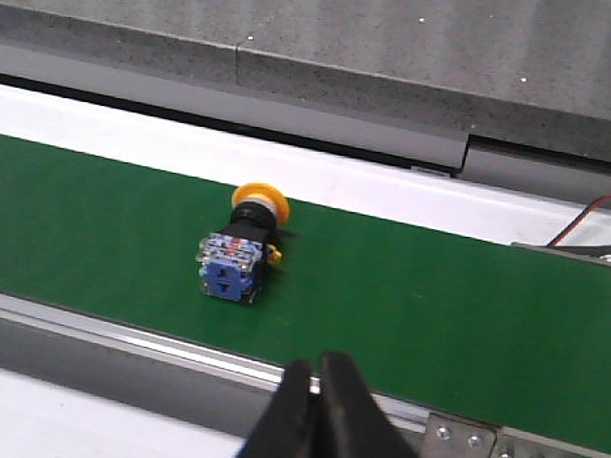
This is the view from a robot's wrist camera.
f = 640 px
<question>depth from camera for the point at <111, 359>
A) 41.5 cm
B) 26.3 cm</question>
<answer>A</answer>
<question>Let me know the depth of the point at <551, 283>.
A) 40.5 cm
B) 59.7 cm</question>
<answer>A</answer>
<question>Less than 40 cm between the lens and the point at <262, 52>?
A) Yes
B) No</question>
<answer>B</answer>
<question>Which is the closer of the two, the point at <399, 72> or the point at <67, 153>?
A) the point at <399, 72>
B) the point at <67, 153></question>
<answer>B</answer>
<question>closer one? the point at <462, 435> / the point at <576, 285>
A) the point at <462, 435>
B) the point at <576, 285></question>
<answer>A</answer>
<question>Estimate the distance that separates the point at <551, 283> and the point at <67, 153>.
A) 160.2 cm
B) 340.6 cm
C) 35.4 cm
D) 75.3 cm</question>
<answer>C</answer>
